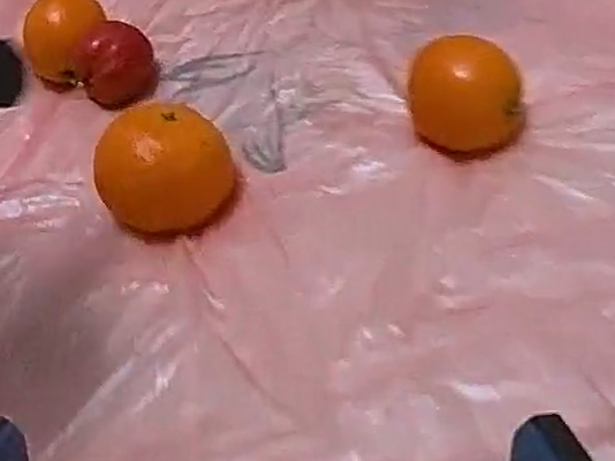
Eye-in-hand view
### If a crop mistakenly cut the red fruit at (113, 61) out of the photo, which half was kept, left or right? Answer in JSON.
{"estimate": "right"}

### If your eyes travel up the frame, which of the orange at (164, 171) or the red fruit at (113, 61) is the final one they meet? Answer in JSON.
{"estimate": "the red fruit"}

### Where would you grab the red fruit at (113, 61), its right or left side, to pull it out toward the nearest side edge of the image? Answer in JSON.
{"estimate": "left"}

